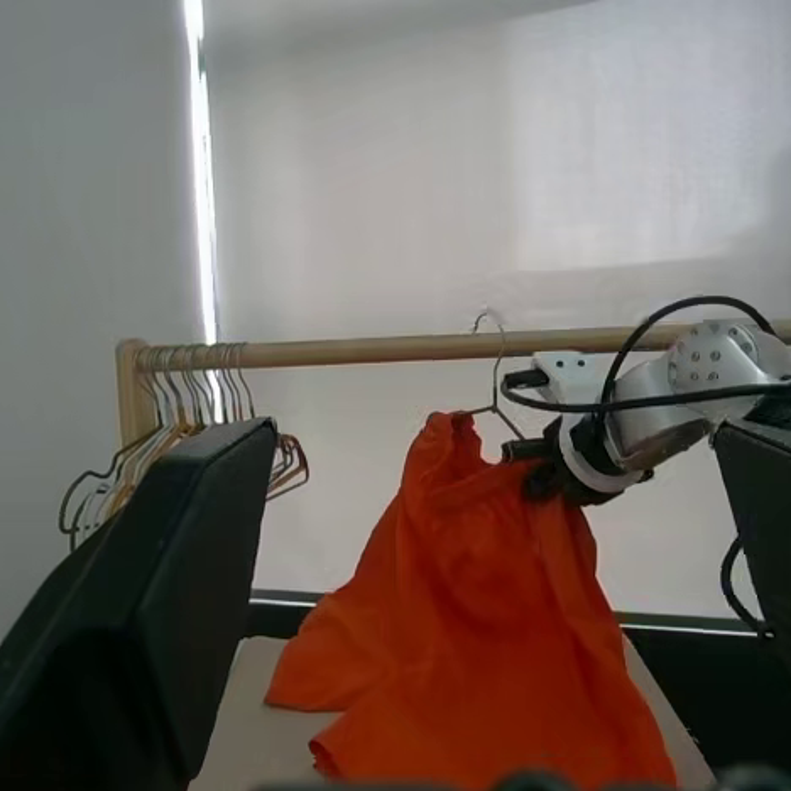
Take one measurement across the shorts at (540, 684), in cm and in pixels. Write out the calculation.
Actual span ≈ 31.7 cm
Edges: (355, 569), (674, 767)
Span in pixels = √((674 − 355)² + (767 − 569)²) = 375 px
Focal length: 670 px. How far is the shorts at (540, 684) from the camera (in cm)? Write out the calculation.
Distance from the camera = focal length × actual span ÷ span in pixels = 670 × 31.7 ÷ 375 = 56.6 cm
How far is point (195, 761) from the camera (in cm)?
7.4
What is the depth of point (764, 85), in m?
1.200
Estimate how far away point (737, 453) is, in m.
0.101
